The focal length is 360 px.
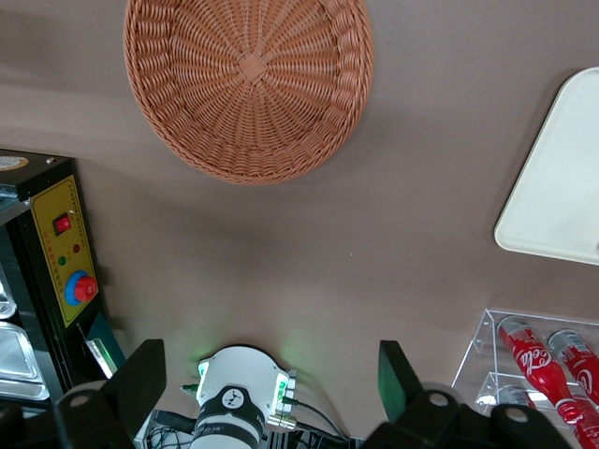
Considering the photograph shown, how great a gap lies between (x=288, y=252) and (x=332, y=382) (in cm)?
33.0

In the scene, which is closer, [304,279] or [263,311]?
[304,279]

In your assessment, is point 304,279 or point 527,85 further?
point 304,279

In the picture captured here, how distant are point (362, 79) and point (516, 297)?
18.23 inches

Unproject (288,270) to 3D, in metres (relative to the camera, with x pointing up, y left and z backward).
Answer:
(-0.072, 0.023, -0.629)

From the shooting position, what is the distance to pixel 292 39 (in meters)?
0.446

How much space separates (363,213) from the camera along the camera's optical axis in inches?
22.28

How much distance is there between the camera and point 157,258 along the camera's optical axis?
25.08 inches

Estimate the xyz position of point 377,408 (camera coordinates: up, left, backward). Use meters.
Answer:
(-0.391, -0.165, -0.789)

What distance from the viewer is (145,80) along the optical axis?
44.9 cm

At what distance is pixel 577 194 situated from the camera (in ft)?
1.721

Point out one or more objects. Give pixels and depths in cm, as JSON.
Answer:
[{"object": "basket", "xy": [248, 84], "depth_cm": 47.7}]

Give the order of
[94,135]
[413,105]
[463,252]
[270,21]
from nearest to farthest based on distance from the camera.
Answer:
[270,21] < [413,105] < [94,135] < [463,252]

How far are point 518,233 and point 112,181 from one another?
0.640 m

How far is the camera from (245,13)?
1.437 feet

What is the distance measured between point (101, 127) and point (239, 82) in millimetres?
222

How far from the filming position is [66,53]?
48.3 centimetres

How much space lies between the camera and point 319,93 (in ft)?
1.557
